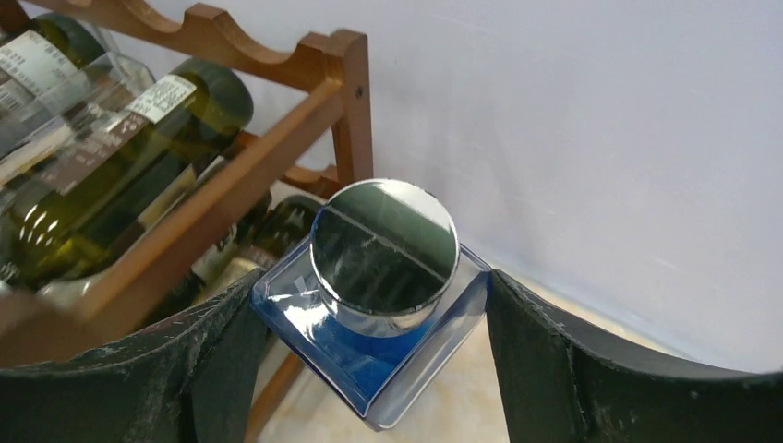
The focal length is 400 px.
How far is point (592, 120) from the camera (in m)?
0.308
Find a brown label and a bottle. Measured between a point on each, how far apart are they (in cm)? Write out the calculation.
Brown label: pixel (85, 157), depth ≈ 27.9 cm
Bottle: pixel (72, 209), depth ≈ 27.4 cm
Gap in the image plane ≈ 3.8 cm
Depth gap = 27.9 - 27.4 = 0.5 cm
Distance = √(gap in the image plane² + depth gap²) = √(3.8² + 0.5²) = 3.8 cm
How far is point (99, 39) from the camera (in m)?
0.417
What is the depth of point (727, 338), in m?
0.364
